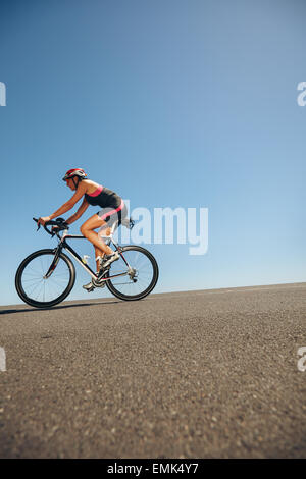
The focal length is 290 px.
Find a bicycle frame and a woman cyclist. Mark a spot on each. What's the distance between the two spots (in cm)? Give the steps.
Bicycle frame: at (79, 258), depth: about 327.3 cm
Woman cyclist: at (95, 220), depth: about 321.5 cm
Difference in the image plane: about 46.0 cm
Depth difference = 327.3 - 321.5 = 5.8 cm
Distance = sqrt(difference in the image plane^2 + depth difference^2) = sqrt(46.0^2 + 5.8^2) = 46.4 cm
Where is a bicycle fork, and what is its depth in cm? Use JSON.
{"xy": [53, 262], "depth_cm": 323.0}
